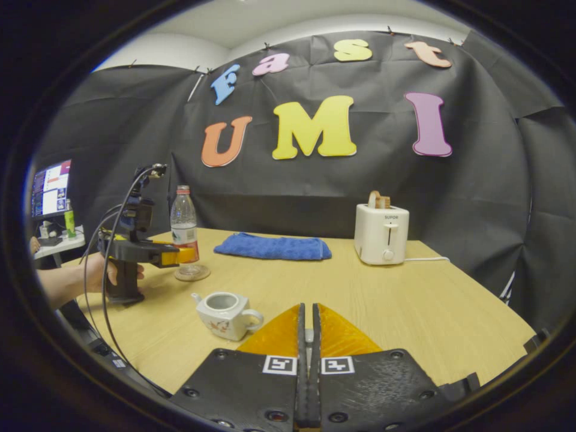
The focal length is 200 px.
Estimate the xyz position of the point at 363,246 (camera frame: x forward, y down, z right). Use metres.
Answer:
(0.472, 0.093, 0.200)

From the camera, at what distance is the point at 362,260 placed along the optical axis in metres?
0.480

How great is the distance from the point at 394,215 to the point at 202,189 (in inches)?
36.34

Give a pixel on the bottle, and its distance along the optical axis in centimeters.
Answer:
(184, 225), 37.5 centimeters

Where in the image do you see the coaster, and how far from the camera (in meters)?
(194, 277), 0.382 meters

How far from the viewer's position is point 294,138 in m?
0.759

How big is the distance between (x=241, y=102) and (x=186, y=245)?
949 mm

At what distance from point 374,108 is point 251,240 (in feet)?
2.409

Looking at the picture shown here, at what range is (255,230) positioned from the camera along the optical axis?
0.856 m

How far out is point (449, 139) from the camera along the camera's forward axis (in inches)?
17.44

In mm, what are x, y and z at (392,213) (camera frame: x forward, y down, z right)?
(421, -9, 255)

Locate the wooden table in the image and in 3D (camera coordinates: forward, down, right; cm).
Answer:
[407,306], at (24.7, 17.8, 19.9)

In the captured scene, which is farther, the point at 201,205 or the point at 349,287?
the point at 201,205

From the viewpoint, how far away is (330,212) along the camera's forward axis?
28.03 inches

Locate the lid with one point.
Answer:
(308, 342)

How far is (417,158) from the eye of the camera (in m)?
0.531

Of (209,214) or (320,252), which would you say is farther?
(209,214)

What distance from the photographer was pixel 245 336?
203mm

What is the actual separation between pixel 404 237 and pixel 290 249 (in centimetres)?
32.7

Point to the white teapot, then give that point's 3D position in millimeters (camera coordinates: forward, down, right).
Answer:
(224, 313), at (185, 125, -77)

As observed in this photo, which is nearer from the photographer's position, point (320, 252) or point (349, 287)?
point (349, 287)

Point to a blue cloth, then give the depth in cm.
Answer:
[272, 247], 58.6 cm

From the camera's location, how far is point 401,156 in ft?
1.839
